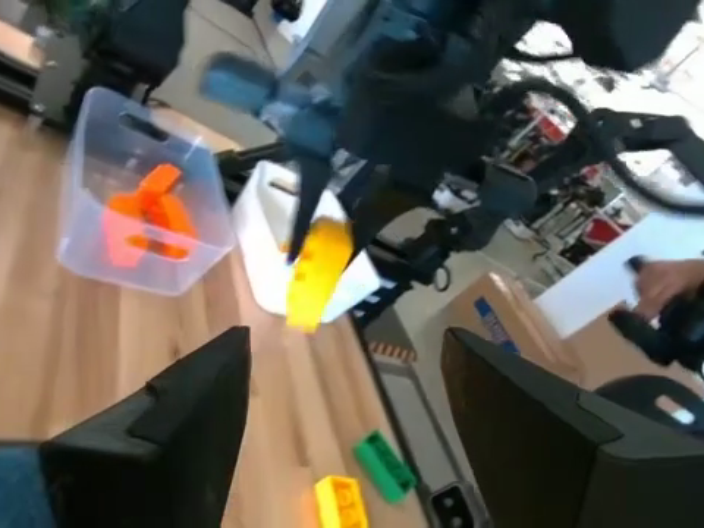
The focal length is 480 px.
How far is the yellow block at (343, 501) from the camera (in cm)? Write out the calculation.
Real span ≈ 3.8 cm
Edge pixels: (317, 501), (361, 501)
Span in pixels = 361 - 317 = 44 px
Distance from the camera = focal length × real span / span in pixels = 480 × 3.8 / 44 = 41.5 cm
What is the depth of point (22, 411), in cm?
30.5
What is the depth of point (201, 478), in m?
0.069
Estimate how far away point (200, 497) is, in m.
0.069
